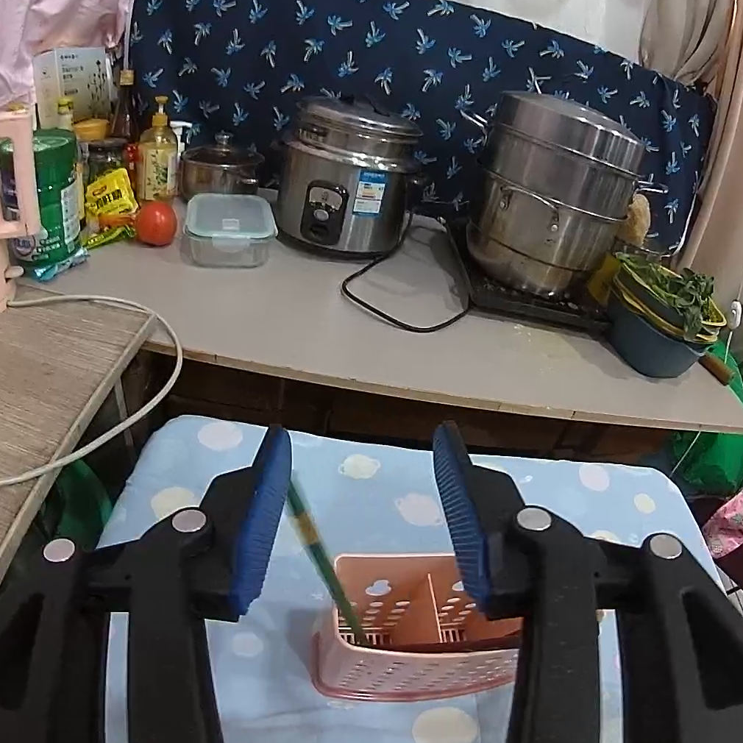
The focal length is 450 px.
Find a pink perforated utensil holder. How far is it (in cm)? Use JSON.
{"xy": [410, 599], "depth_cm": 26.5}
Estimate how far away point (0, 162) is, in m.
0.426
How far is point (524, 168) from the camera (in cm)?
65.5
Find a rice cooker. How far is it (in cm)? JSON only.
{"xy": [349, 165], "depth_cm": 70.9}
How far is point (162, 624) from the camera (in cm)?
5.0
